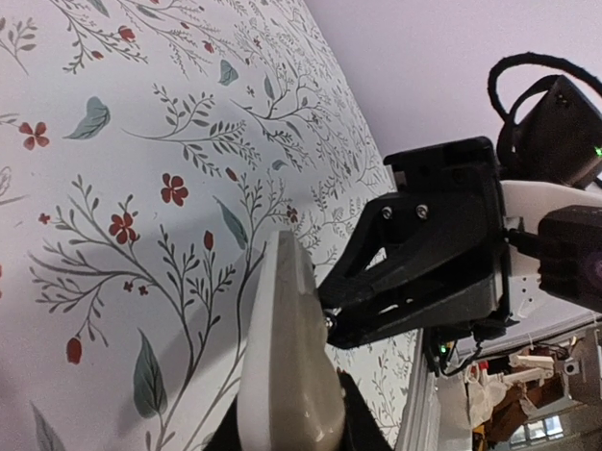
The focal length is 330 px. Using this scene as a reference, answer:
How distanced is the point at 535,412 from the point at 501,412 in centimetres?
52.8

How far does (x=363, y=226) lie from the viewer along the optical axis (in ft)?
0.518

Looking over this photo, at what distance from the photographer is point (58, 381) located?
7.2 cm

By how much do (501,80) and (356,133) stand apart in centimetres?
35.8

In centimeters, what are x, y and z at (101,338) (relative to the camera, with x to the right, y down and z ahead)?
(-6.6, 3.8, 9.1)

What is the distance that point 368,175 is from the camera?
0.477 meters

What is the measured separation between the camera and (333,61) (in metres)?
0.577

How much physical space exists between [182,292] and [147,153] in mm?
64

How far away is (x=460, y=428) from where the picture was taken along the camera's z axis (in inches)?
22.39

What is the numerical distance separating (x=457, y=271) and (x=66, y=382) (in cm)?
15.6

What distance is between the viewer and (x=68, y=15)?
10.6 cm

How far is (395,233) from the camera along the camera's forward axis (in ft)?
0.516

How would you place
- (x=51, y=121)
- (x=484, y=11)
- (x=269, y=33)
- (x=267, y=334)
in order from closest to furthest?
(x=267, y=334)
(x=51, y=121)
(x=269, y=33)
(x=484, y=11)

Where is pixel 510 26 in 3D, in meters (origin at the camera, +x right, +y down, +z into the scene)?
(0.438, -0.411, 0.500)

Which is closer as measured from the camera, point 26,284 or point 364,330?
point 26,284

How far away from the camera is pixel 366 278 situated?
0.396ft

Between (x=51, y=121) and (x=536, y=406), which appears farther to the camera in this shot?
(x=536, y=406)

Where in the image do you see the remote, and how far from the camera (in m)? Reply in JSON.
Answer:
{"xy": [280, 360], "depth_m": 0.063}
